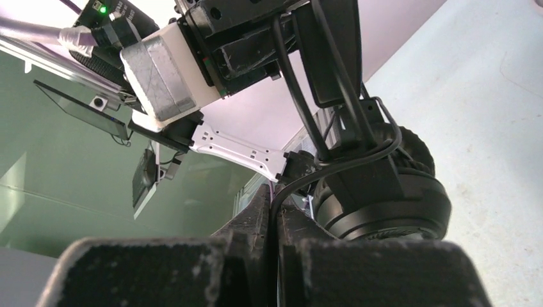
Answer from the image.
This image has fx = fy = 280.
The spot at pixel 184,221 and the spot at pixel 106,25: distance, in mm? Just about 1656 millimetres.
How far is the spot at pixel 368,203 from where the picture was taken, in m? Depth: 0.181 metres.
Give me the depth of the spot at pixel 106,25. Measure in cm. Looks like 14.0 centimetres.
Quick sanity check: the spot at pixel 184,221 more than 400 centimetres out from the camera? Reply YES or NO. NO
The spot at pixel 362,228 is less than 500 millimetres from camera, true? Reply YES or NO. YES
